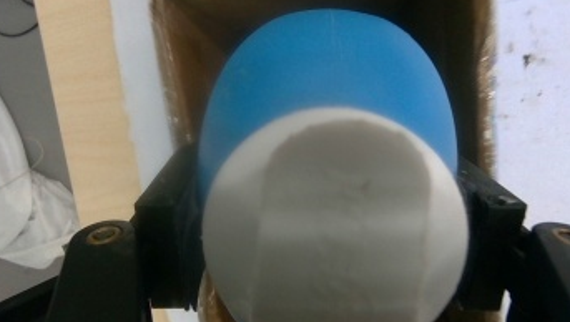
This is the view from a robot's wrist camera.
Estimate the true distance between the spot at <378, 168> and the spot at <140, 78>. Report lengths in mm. 288 millimeters
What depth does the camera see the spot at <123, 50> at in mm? 303 millimeters
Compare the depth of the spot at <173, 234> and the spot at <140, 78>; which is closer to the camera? the spot at <173, 234>
